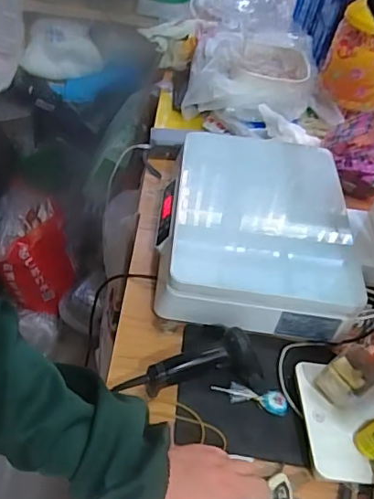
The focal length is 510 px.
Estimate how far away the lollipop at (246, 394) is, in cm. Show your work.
Endpoints: (210, 386), (288, 409)
Physical size ≈ 10.4 cm
Apparent size = √((288 - 210)² + (409 - 386)²) = 81 px
Distance from the camera = focal length · physical size / apparent size = 510 · 10.4 / 81 = 65.5 cm
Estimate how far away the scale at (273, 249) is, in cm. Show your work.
Endpoints: (159, 252), (362, 252)
Physical size ≈ 32.5 cm
Apparent size = 362 - 159 = 203 px
Distance from the camera = focal length · physical size / apparent size = 510 · 32.5 / 203 = 81.7 cm
